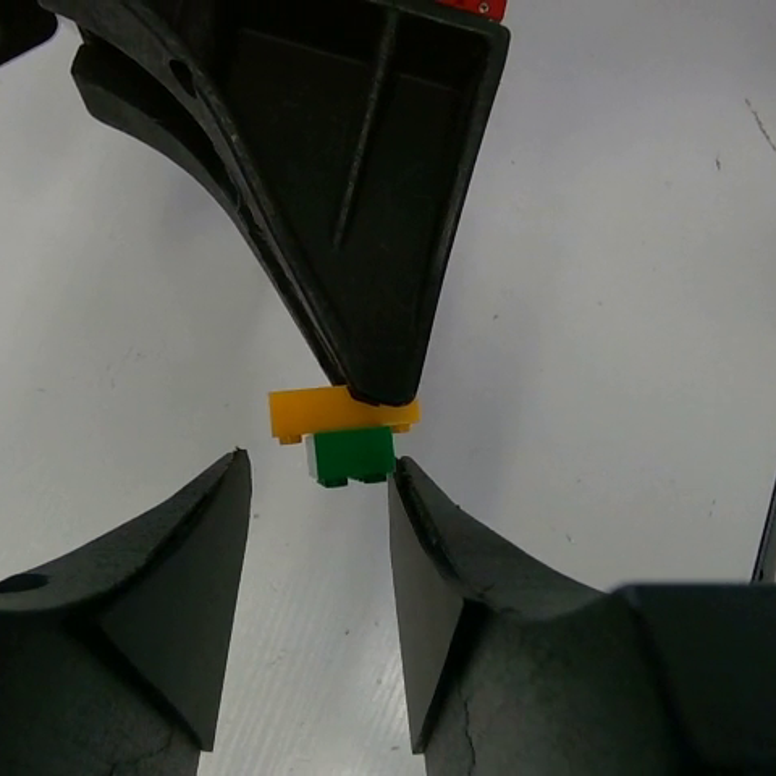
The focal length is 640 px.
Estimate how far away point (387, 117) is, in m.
0.14
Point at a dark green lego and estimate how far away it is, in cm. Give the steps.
Pixel: (361, 453)
Edges: (309, 462), (394, 453)
Span in pixels = sqrt((394 - 309)^2 + (462 - 453)^2) = 85 px
Physical span ≈ 1.8 cm
Depth = focal length * physical span / span in pixels = 640 * 1.8 / 85 = 13.6 cm
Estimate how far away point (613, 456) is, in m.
0.37
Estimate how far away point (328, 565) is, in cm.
34.6
